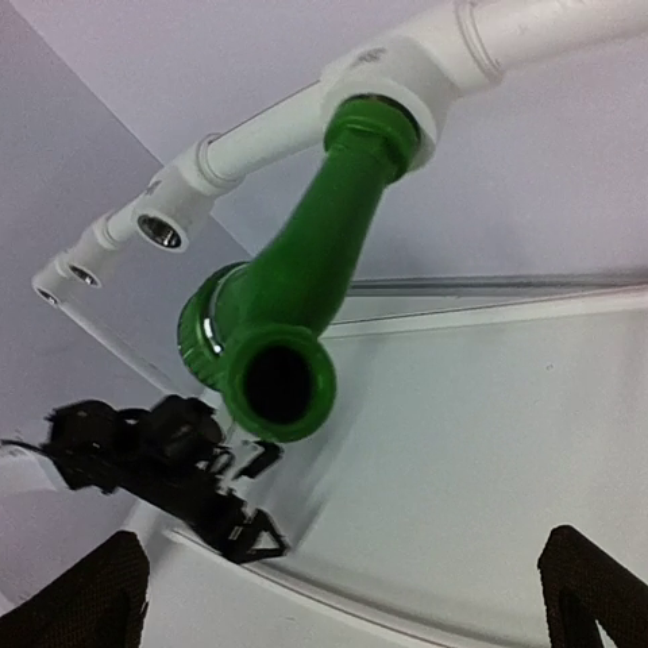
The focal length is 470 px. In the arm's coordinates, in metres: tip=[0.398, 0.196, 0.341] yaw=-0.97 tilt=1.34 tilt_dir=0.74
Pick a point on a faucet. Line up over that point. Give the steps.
Faucet: at (308, 284)
Where the gripper would land: below the picture
Gap right in the picture ≈ 0.014 m
Gap up in the picture ≈ 0.044 m
Picture right, in the arm's axes = (cos(yaw), sin(yaw)) = (cos(-0.97), sin(-0.97)) = (0.565, -0.825)
Picture up, in the arm's axes = (-sin(yaw), cos(yaw)) = (0.825, 0.565)
Move = gap right * picture right + gap up * picture up = 0.014 * (0.565, -0.825) + 0.044 * (0.825, 0.565) = (0.044, 0.013) m
Target = tip + move = (0.398, 0.196) + (0.044, 0.013) = (0.442, 0.209) m
Distance to move = sqrt(0.044^2 + 0.013^2) = 0.046 m
Lined up to begin with (within 0.02 m)? 0.046 >= 0.02, so no
